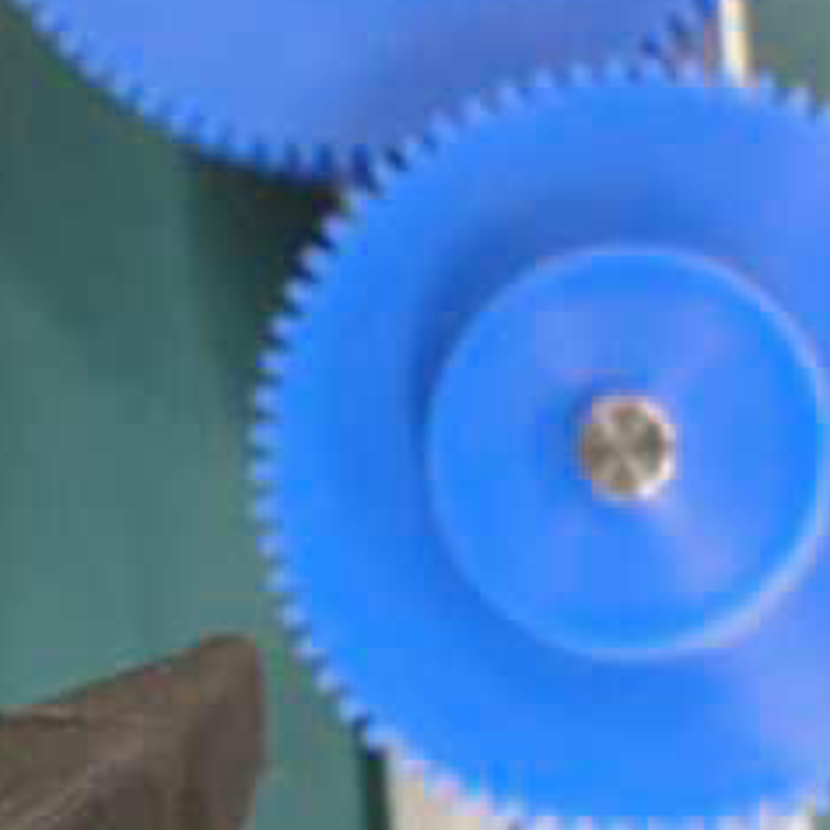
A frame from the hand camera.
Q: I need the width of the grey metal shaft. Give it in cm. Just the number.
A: 1.2
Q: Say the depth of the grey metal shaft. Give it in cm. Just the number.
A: 27.9
